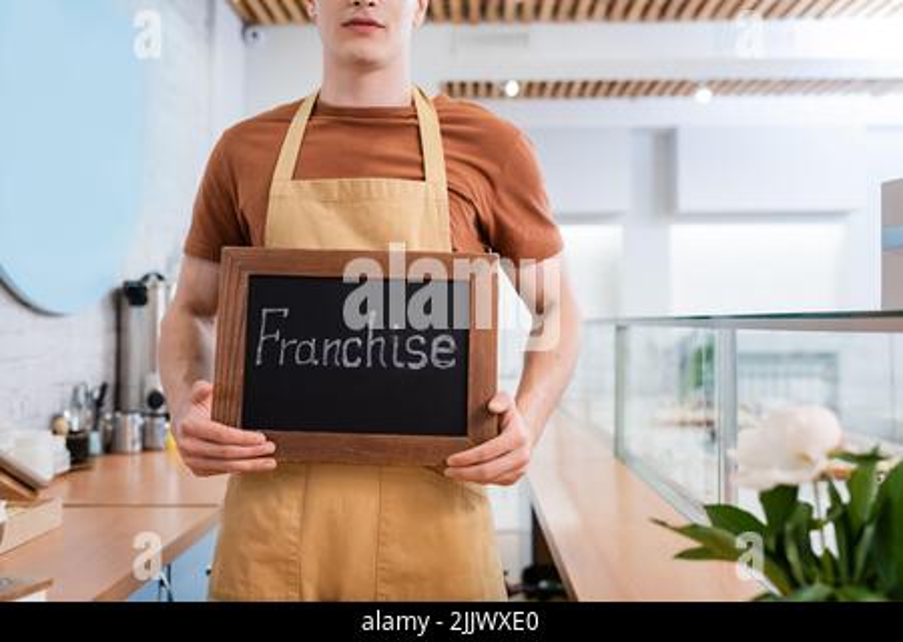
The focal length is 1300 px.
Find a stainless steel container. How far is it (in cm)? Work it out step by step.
Location: (141, 344)
Edges: (137, 410), (147, 275)
Size in the image = √((147 − 137)² + (410 − 275)²) = 135 px
Physical size ≈ 40.6 cm
Depth = focal length × physical size ÷ size in the image = 1300 × 40.6 ÷ 135 = 391.0 cm
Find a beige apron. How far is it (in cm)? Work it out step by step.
Location: (356, 500)
Edges: (356, 600), (416, 91)
Size in the image = √((416 − 356)² + (600 − 91)²) = 513 px
Physical size ≈ 71.3 cm
Depth = focal length × physical size ÷ size in the image = 1300 × 71.3 ÷ 513 = 180.7 cm
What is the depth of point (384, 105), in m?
1.857
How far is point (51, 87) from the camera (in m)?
3.187
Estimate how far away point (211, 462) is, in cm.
167.1
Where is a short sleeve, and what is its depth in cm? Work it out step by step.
Location: (522, 207)
Edges: (514, 131), (526, 257)
Size in the image = √((526 − 514)² + (257 − 131)²) = 127 px
Physical size ≈ 18.3 cm
Depth = focal length × physical size ÷ size in the image = 1300 × 18.3 ÷ 127 = 187.3 cm
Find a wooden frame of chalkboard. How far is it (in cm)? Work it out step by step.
Location: (350, 438)
Edges: (217, 317), (496, 418)
Size in the image = √((496 − 217)² + (418 − 317)²) = 297 px
Physical size ≈ 38.1 cm
Depth = focal length × physical size ÷ size in the image = 1300 × 38.1 ÷ 297 = 166.8 cm
